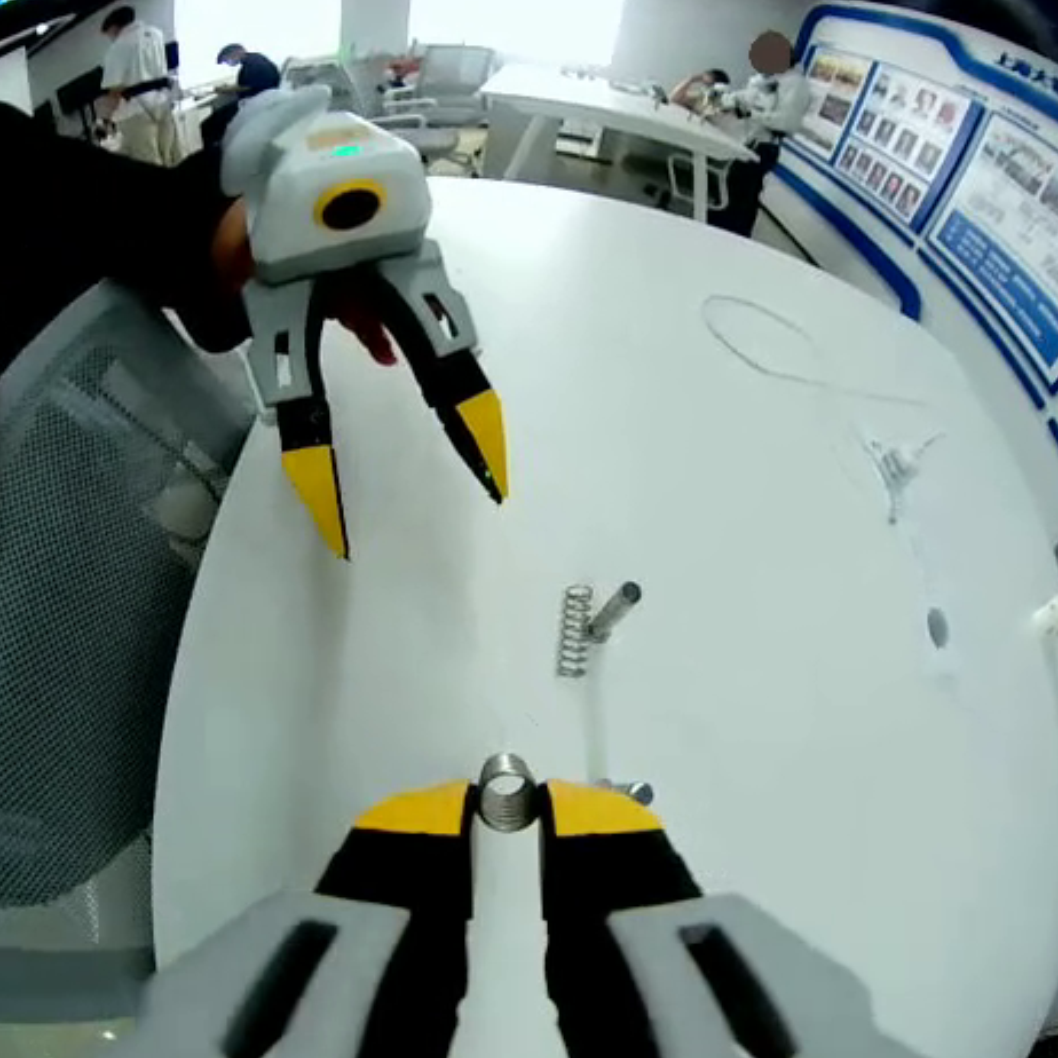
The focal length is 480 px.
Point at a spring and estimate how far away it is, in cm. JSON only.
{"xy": [580, 596], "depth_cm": 27.3}
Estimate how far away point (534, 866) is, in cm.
21.0
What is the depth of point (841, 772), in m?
0.246
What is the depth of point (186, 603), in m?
0.274
